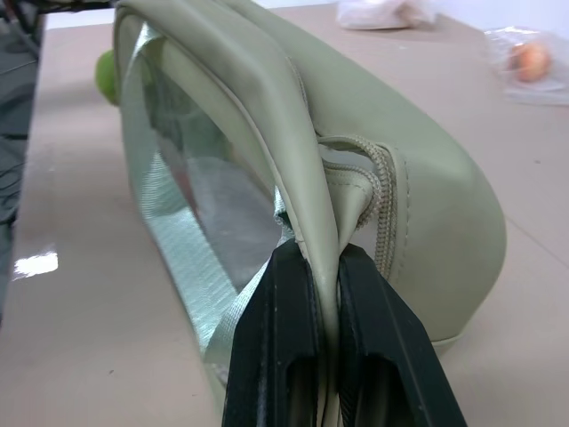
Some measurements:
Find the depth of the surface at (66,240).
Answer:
0.269 metres
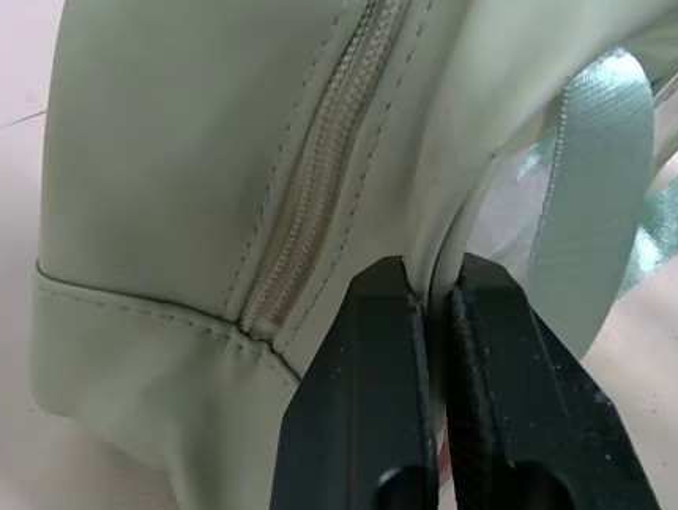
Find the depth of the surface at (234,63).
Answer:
0.104 metres
